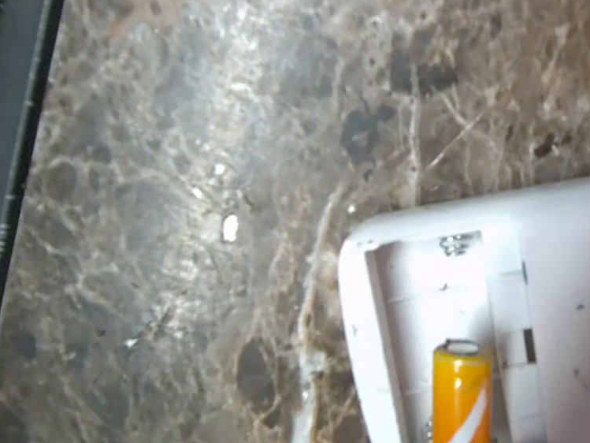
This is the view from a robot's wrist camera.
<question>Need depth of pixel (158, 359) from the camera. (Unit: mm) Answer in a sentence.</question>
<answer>The range from the camera to pixel (158, 359) is 132 millimeters.</answer>
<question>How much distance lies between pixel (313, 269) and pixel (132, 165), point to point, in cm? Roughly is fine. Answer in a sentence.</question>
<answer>Pixel (132, 165) lies at a distance from pixel (313, 269) of about 4 centimeters.</answer>
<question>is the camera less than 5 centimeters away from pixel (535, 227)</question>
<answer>no</answer>
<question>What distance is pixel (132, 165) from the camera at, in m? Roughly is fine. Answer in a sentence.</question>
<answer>In camera coordinates, pixel (132, 165) has a depth of 0.12 meters.</answer>
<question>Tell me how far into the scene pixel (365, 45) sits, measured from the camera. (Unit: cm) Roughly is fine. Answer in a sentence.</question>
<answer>In this image, the depth of pixel (365, 45) is roughly 11 centimeters.</answer>
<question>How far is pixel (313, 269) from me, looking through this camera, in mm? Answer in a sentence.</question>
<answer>Pixel (313, 269) lies at roughly 118 millimeters from the camera.</answer>
